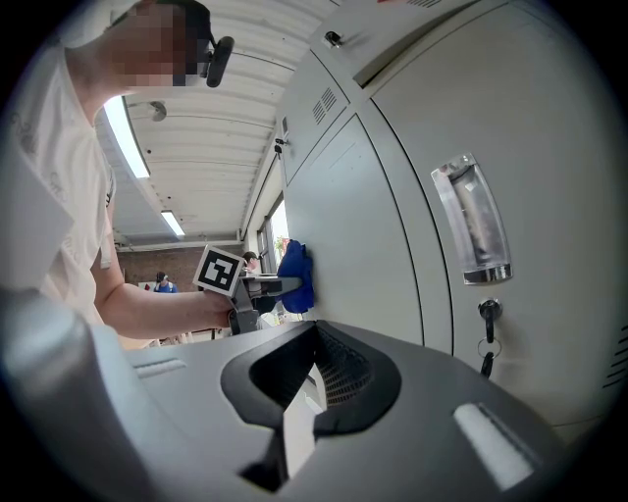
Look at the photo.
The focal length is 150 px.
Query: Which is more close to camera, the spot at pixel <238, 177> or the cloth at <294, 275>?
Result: cloth at <294, 275>
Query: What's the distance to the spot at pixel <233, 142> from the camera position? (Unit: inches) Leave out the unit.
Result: 59.9
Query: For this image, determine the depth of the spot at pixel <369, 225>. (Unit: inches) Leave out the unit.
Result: 7.0
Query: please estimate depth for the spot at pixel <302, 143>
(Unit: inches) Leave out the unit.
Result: 12.0
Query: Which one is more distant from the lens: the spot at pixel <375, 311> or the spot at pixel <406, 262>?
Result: spot at pixel <375, 311>
